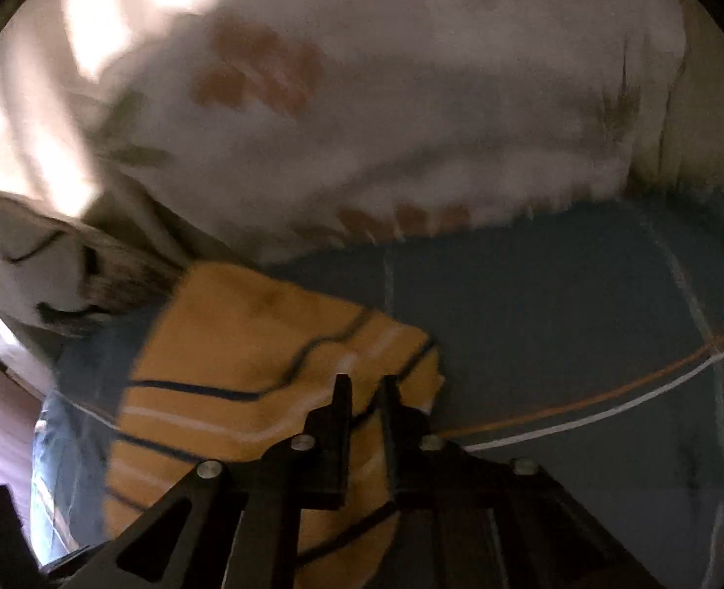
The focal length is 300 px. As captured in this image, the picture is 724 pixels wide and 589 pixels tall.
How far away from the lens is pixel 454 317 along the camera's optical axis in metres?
0.189

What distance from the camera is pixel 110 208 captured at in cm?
22.3

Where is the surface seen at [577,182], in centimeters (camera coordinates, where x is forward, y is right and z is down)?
(15.5, 14.3, -7.6)

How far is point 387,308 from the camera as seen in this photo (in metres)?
0.212

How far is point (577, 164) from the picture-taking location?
0.465 ft

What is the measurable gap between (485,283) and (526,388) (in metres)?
0.080

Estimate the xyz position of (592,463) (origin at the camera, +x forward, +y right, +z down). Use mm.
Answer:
(99, 113, 82)

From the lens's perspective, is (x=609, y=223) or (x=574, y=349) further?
(x=609, y=223)

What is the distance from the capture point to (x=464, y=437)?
14.0 centimetres

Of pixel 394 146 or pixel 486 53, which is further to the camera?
pixel 394 146

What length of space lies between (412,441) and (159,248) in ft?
1.062

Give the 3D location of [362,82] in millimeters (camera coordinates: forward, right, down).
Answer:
(120, 0, -101)

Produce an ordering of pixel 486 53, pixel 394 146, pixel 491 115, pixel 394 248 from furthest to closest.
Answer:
pixel 394 248
pixel 394 146
pixel 491 115
pixel 486 53

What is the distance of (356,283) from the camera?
0.234 meters

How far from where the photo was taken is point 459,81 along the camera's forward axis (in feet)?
0.370

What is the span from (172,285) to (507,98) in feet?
1.295

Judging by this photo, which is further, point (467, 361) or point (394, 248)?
point (394, 248)

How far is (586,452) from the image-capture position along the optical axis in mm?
105

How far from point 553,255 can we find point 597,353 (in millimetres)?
83

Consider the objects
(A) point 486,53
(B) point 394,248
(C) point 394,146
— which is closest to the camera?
(A) point 486,53

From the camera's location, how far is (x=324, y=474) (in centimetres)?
7.2

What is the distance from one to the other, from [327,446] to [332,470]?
1.1 centimetres

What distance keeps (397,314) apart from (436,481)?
0.145 metres
